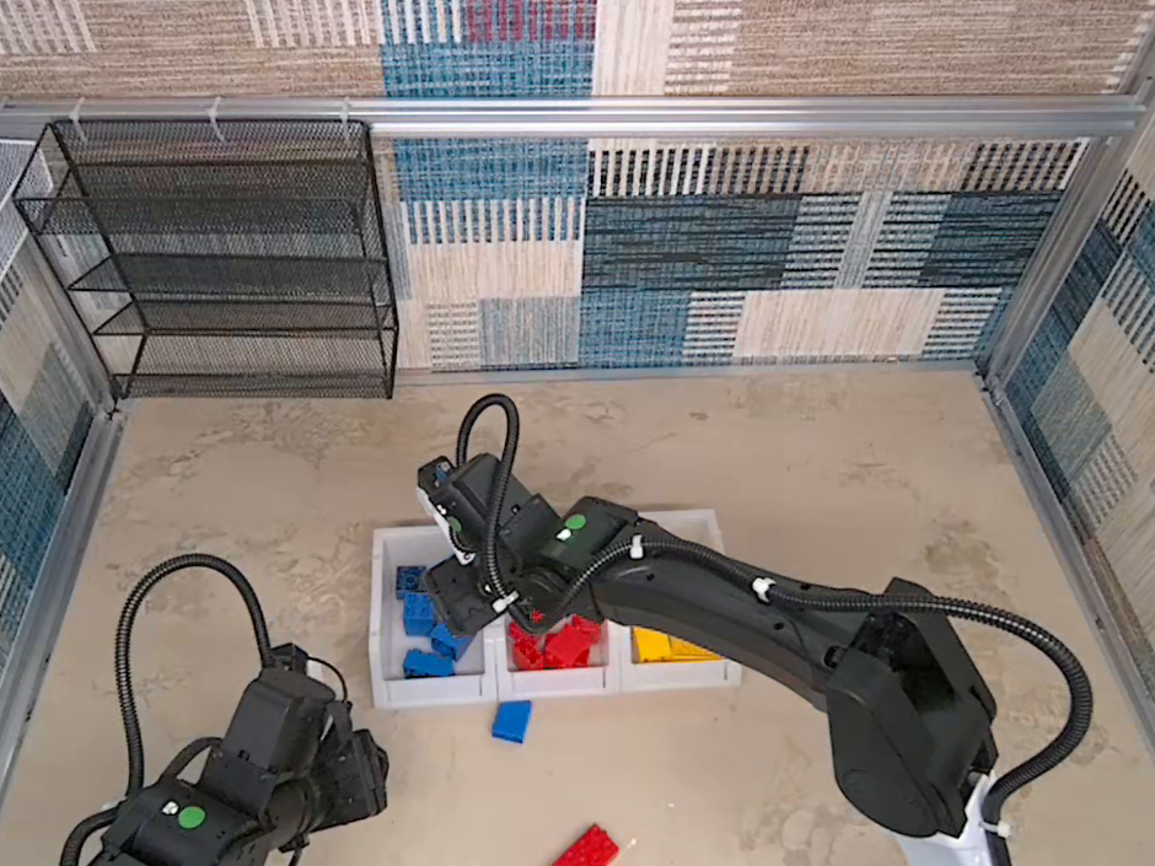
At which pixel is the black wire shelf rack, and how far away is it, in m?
(204, 257), 1.114 m
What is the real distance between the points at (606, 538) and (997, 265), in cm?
78.8
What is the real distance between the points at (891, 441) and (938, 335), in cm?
18.8
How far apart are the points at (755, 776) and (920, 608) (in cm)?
41.1
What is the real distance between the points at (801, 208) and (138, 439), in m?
0.861
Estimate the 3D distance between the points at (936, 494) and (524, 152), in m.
0.628
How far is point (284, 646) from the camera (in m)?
0.768
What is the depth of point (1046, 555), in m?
1.054
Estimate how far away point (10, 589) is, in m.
1.044
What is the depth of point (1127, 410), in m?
1.013
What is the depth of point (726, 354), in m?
1.264
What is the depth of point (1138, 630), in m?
1.009
